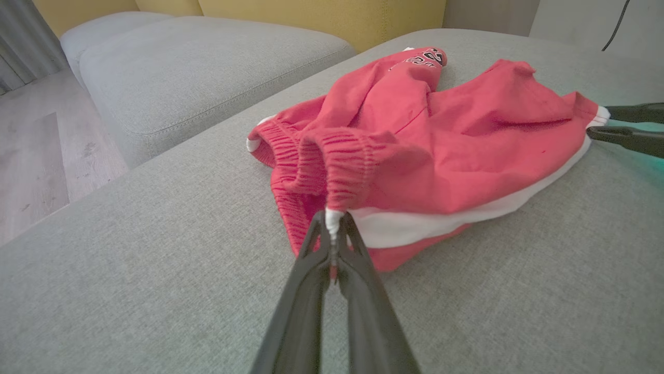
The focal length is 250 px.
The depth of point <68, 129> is 124.4 centimetres.
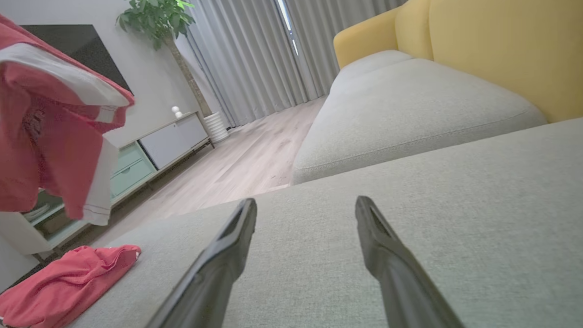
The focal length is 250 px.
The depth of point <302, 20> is 323.7 centimetres.
